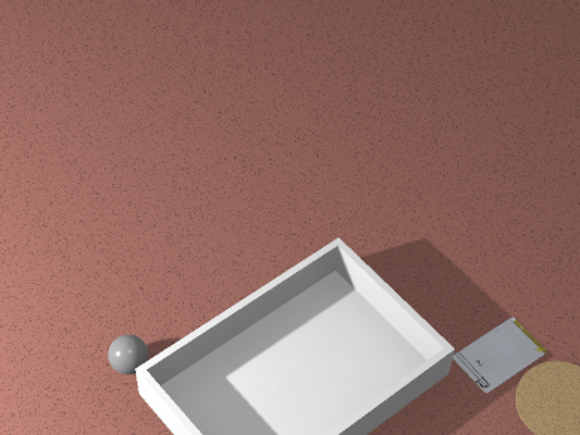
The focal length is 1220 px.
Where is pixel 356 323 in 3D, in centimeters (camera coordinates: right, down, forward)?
(6.9, 11.0, 126.7)

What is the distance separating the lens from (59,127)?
1.430 m

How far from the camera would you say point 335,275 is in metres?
1.305

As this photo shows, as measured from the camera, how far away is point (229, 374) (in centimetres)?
122.5

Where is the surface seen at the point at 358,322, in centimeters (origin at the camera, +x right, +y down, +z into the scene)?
(7.1, 10.9, 126.8)

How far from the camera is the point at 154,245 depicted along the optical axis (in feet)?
4.354

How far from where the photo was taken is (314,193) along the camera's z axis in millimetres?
1379

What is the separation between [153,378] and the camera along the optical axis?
3.835ft

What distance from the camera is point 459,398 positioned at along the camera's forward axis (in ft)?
3.996

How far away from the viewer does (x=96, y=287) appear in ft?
4.235
